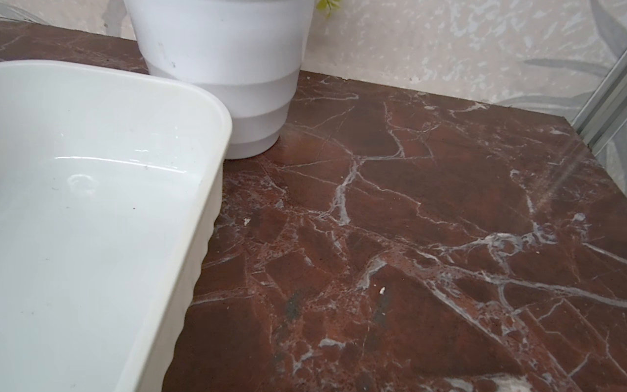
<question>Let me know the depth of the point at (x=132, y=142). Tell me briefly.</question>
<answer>Estimated at 23.9 centimetres.</answer>
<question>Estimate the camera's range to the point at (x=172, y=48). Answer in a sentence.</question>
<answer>I'd say 20.9 centimetres.</answer>
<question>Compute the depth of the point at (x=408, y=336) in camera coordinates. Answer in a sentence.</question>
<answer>I'd estimate 18.7 centimetres.</answer>
